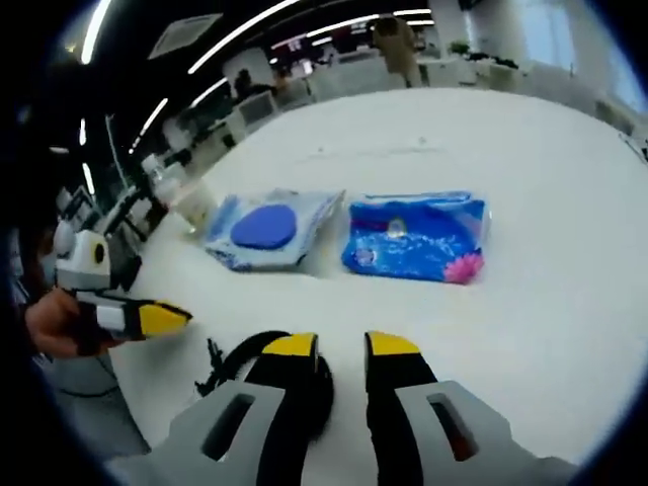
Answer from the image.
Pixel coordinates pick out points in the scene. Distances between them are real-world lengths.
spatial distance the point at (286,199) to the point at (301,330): 182 mm
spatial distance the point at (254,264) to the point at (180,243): 255 mm
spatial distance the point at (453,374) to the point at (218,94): 5004 mm
